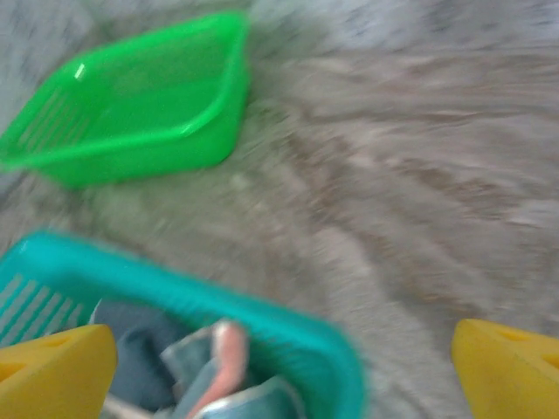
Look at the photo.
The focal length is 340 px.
> What's the as-the-crow-flies distance from the spot at 317,174 to the spot at 224,158?
A) 25 cm B) 85 cm C) 46 cm D) 14 cm
D)
> How far away from the viewer does the spot at 272,395 sit?
A) 22 cm B) 11 cm C) 85 cm D) 43 cm
A)
> How far off is the spot at 317,174 from whoever took this picture?
A) 20 cm B) 155 cm C) 40 cm D) 79 cm
C)
> For this photo, is the spot at 383,374 or the spot at 483,63 closer to the camera?
A) the spot at 383,374 B) the spot at 483,63
A)
> Next: the spot at 224,158 or the spot at 374,310, which is closer to the camera?
A) the spot at 224,158 B) the spot at 374,310
B)
> The spot at 374,310 from the spot at 272,395, distance?
A) 5 cm B) 26 cm C) 12 cm
C)
> Say the depth of the spot at 19,46.
A) 129 cm B) 61 cm
B)
